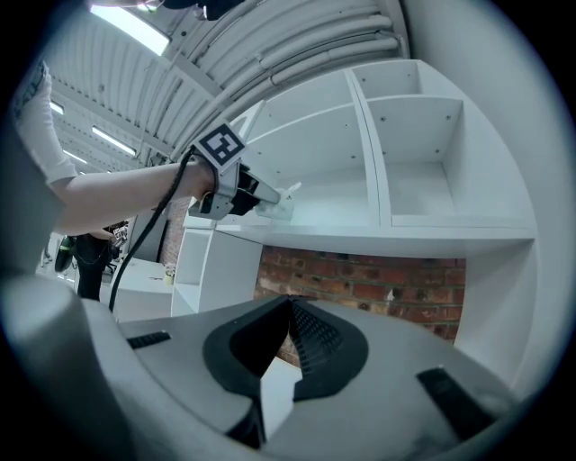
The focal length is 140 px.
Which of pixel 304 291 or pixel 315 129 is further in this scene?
pixel 304 291

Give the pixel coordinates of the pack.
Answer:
(282, 203)

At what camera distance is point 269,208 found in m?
0.28

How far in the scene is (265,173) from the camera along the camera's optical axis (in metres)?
0.55

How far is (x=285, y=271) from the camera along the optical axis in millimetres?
565

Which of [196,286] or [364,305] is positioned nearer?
[364,305]

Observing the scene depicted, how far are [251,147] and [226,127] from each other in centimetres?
31.4

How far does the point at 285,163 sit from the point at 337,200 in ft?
0.83

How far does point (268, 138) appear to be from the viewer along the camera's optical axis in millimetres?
399

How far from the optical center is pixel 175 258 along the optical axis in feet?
4.37

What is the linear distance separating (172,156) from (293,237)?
2.87 meters

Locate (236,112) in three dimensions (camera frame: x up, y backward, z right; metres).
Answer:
(1.220, -1.110, -0.552)

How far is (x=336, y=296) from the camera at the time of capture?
440 millimetres

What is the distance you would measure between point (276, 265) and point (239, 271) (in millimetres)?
187

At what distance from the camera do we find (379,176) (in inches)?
7.02

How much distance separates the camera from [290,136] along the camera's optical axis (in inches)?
15.02

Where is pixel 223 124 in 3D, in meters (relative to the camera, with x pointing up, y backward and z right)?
(0.160, -0.167, -0.100)

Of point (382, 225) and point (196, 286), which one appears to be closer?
point (382, 225)
